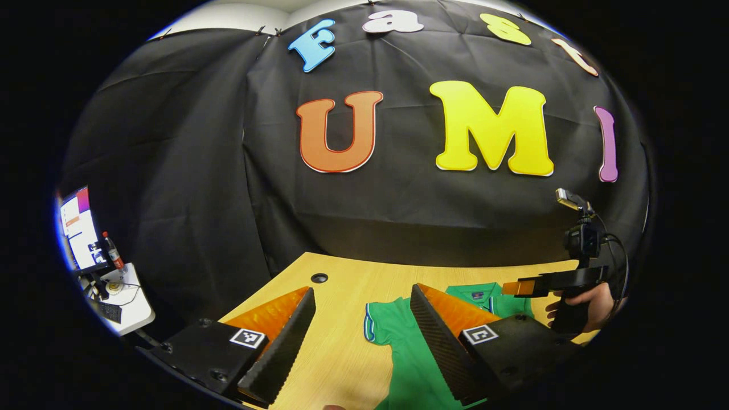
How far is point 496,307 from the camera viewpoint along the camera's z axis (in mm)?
273

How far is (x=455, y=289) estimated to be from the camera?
385 mm

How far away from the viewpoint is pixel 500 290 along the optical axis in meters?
0.329
